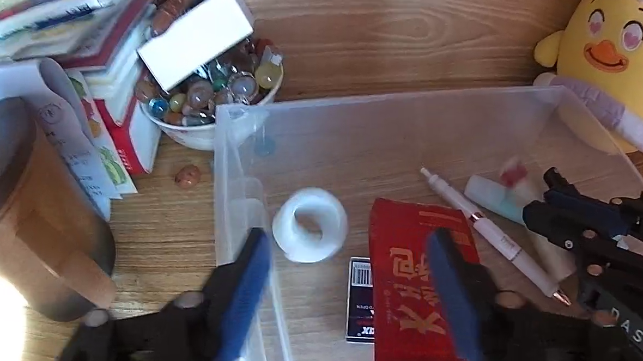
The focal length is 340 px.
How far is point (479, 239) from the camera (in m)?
0.206
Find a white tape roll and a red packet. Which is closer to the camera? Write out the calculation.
White tape roll: pixel (318, 205), depth ≈ 18.0 cm
Red packet: pixel (412, 340), depth ≈ 10.0 cm
Depths: 10.0 < 18.0
Answer: red packet
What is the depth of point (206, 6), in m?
0.175
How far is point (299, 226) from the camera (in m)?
0.177
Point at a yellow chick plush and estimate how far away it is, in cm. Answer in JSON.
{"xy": [621, 52], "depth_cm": 21.6}
